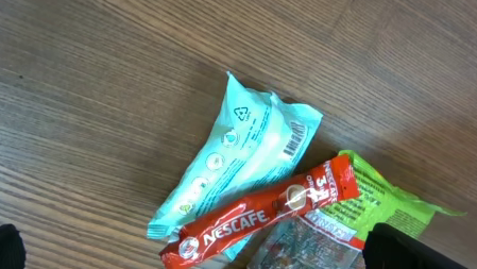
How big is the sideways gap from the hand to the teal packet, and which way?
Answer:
4.6 centimeters right
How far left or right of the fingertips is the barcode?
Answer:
7.2 centimeters right
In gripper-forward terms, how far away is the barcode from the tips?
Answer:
about 14.3 centimeters
